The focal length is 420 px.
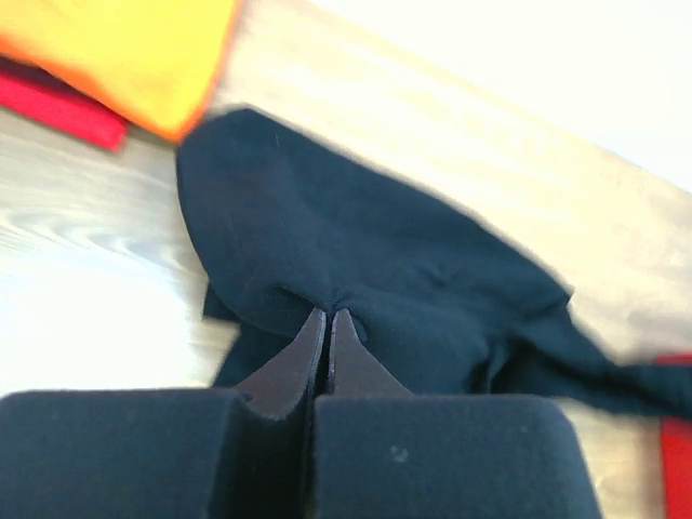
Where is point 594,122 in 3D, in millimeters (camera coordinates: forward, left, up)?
(594, -348, 201)

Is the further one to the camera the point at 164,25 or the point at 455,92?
the point at 455,92

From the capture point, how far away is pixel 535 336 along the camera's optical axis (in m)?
0.439

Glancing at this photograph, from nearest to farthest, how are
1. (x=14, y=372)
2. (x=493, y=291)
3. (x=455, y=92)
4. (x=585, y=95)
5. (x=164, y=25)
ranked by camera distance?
(x=14, y=372)
(x=164, y=25)
(x=493, y=291)
(x=455, y=92)
(x=585, y=95)

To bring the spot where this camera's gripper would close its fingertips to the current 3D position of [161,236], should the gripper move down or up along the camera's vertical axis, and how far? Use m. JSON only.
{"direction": "up", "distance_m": 0.041}

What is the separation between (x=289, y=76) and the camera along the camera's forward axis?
1.359 feet

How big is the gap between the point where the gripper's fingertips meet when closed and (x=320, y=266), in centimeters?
19.5

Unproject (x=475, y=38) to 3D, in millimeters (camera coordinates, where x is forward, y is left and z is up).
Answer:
(506, -152, 273)

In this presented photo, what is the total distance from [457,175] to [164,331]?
1.107 ft

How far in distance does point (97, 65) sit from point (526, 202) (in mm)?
447

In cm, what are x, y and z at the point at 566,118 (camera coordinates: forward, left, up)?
(57.5, -29.8, 20.1)

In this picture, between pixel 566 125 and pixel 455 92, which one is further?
pixel 566 125

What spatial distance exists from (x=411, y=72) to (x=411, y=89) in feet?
0.072

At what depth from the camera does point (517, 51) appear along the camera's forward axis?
51.2 cm

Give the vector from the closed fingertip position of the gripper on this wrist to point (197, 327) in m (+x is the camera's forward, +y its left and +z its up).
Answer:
(0.181, 0.112, -0.030)

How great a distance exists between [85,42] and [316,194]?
0.642ft

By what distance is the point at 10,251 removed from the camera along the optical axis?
29.2cm

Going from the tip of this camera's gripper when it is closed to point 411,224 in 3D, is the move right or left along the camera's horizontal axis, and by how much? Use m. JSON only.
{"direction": "right", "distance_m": 0.067}

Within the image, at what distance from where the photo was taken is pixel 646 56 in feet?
1.604

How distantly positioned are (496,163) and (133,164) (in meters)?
0.388

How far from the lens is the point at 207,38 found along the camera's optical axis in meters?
0.343

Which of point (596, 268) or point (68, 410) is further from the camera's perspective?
point (596, 268)

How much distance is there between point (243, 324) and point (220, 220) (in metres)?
0.086

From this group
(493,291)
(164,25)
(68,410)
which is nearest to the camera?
(68,410)

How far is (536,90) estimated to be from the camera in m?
0.561

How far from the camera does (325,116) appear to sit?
42.0cm

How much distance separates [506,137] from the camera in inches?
20.39
